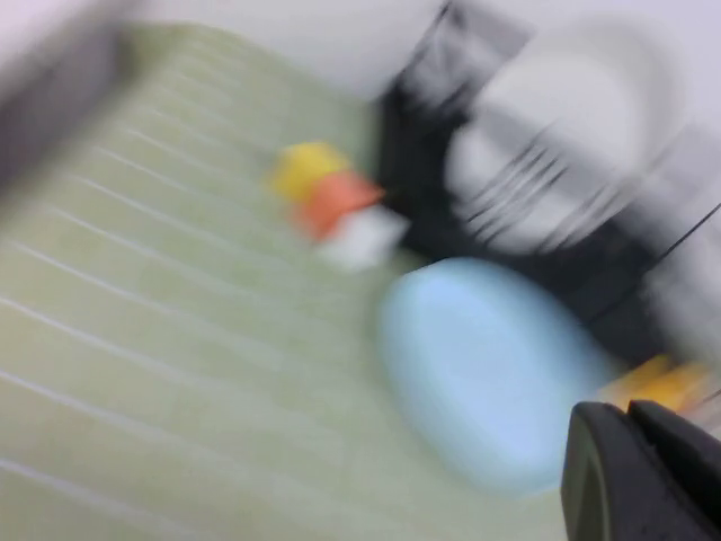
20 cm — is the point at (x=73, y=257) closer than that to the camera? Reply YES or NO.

NO

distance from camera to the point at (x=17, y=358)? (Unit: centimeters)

31.4

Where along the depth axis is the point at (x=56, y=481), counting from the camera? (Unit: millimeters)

280

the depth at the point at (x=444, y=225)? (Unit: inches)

23.2

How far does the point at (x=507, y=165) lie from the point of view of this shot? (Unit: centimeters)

64.8

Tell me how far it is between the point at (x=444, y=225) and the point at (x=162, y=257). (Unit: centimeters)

26.1

